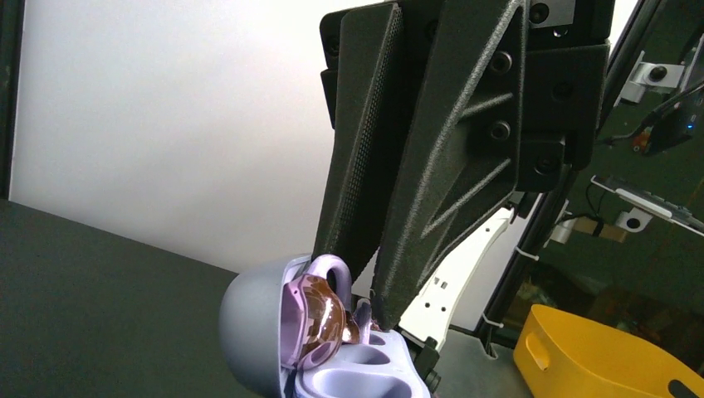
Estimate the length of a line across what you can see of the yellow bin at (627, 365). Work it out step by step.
Actual span ~ 30.8 cm
Edge pixels: (514, 351), (666, 351)
Span in pixels = 666 - 514 = 152 px
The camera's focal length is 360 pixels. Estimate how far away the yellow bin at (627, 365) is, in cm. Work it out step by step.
Depth = focal length * actual span / span in pixels = 360 * 30.8 / 152 = 72.9 cm
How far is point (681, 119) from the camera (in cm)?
47.3
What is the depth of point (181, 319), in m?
0.523
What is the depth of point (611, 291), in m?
2.712
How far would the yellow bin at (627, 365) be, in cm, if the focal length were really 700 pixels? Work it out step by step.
Depth = focal length * actual span / span in pixels = 700 * 30.8 / 152 = 141.8 cm
